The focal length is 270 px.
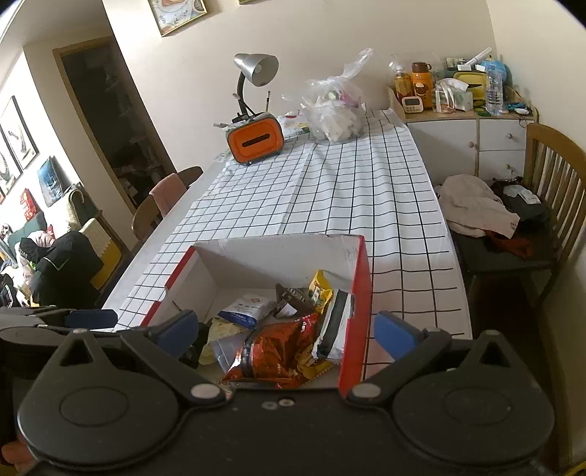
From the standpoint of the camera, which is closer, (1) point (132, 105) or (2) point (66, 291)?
(2) point (66, 291)

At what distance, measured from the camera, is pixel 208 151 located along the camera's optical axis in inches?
55.70

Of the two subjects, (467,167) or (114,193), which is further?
(114,193)

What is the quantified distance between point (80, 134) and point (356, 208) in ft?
7.831

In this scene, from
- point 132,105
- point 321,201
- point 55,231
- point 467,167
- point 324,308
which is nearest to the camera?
point 324,308

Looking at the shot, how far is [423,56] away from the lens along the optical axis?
2.806 ft

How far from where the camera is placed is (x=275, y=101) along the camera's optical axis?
1.185 m

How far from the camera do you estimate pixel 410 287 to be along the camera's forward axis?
14.74 inches

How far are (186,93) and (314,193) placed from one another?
1.046m

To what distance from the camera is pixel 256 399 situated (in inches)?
2.14

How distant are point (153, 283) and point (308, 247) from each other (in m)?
0.407

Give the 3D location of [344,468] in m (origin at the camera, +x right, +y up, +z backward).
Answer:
(0.010, -0.038, -0.035)

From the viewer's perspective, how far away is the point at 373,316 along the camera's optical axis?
0.360 m

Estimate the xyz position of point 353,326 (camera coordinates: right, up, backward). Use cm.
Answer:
(6.5, -7.7, -25.8)

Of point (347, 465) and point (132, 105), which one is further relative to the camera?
point (132, 105)

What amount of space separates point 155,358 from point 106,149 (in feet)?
11.961

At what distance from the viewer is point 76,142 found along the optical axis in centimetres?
164.4

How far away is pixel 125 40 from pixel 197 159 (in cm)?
89.4

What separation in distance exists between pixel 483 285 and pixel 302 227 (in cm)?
64.3

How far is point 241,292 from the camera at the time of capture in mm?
471

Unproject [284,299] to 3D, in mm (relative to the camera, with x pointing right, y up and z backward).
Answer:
(-4, -73, -385)

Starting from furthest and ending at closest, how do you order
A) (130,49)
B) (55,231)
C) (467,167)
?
(55,231) > (130,49) > (467,167)

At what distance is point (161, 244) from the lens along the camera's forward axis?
71.0cm
